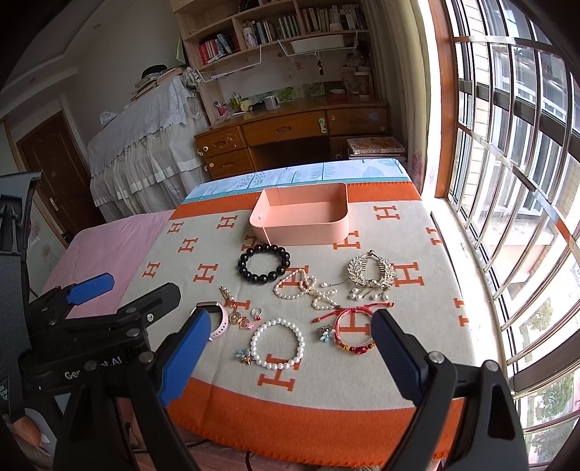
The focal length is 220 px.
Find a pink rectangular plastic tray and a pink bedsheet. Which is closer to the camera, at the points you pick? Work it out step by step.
Pink rectangular plastic tray: at (305, 215), depth: about 44.1 cm
Pink bedsheet: at (115, 247), depth: about 83.8 cm
Compare the depths: 44.1 < 83.8
Closer to the camera: pink rectangular plastic tray
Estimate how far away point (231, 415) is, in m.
0.209
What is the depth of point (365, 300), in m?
0.285
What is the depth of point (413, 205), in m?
0.393
